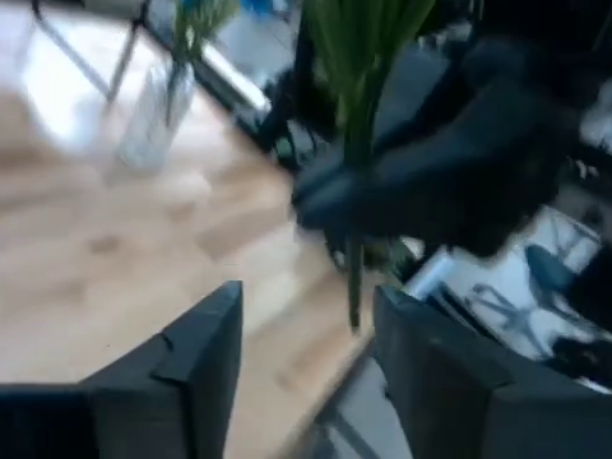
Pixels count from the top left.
How far is the surface at 323,278 located from the surface at 448,172? Tell me briefly. -> It's about 46.2 cm.
What's the as-the-crow-flies distance from the surface at 179,267 to the surface at 61,351? Tell me briefly. -> It comes to 15.1 cm.
depth of the surface at 179,267
Tell me briefly. -> It's roughly 43.2 cm from the lens.
How much extra distance from the camera does the surface at 323,278 have compared with the surface at 448,172? Tell me briefly. -> Just about 45.3 cm.
Is the surface at 73,222 nearer to the camera than the surface at 171,374, or the other way round? Tell me briefly. -> The surface at 171,374 is closer.
What distance is there between the surface at 338,371 and the surface at 73,222? Tell me briefly. -> 32.5 cm
Could you estimate how far the surface at 61,351 is from the camera? Tell me briefly. -> The surface at 61,351 sits about 29.9 cm away.
